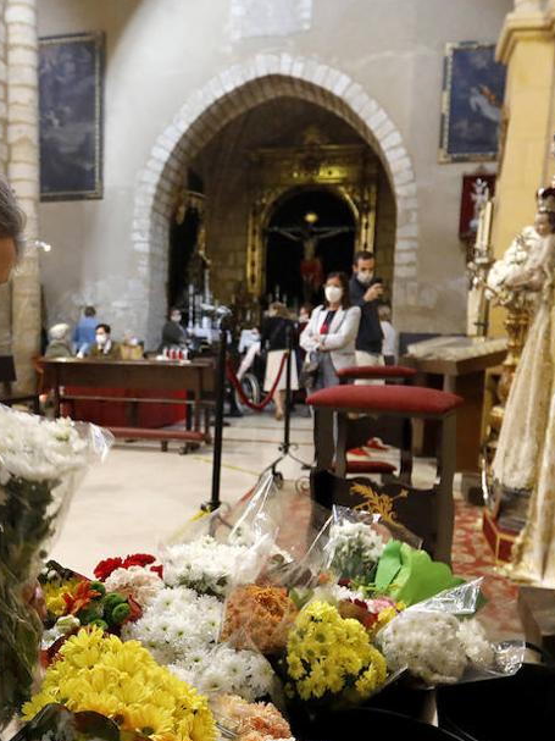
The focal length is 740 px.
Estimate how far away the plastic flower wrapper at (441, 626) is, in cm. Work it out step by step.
Endpoints: (375, 641), (481, 594)
Real size ≈ 20.1 cm
Size in pixels = √((481 − 375)² + (641 − 594)²) = 116 px
Depth = focal length × real size / size in pixels = 740 × 20.1 / 116 = 128.2 cm
